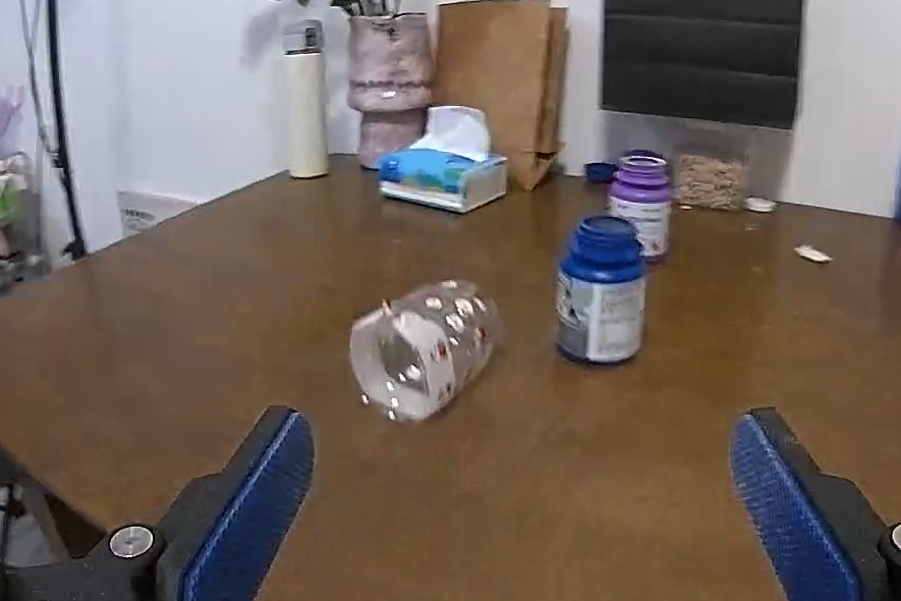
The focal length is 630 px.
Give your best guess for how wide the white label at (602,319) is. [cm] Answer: ~6.0 cm
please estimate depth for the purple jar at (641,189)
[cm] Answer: ~59.8 cm
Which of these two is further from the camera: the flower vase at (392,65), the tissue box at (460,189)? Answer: The flower vase
